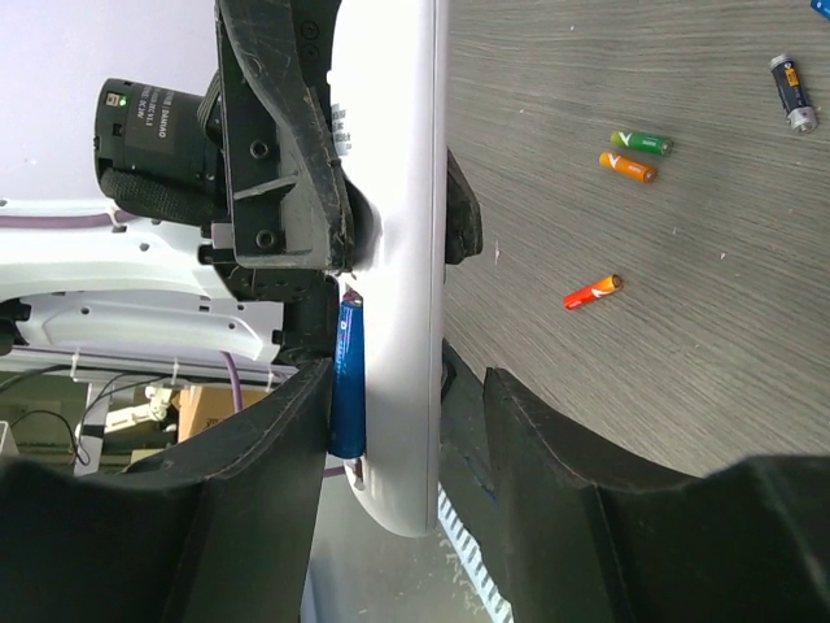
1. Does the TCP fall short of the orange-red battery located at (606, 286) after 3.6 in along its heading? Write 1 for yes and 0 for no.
1
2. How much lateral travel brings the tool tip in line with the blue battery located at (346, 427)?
0.6 in to the left
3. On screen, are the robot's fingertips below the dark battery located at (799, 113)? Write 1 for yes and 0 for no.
1
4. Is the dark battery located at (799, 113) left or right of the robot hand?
Right
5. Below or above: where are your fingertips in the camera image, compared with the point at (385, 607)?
Above
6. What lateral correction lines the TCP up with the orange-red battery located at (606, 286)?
4.8 in to the right
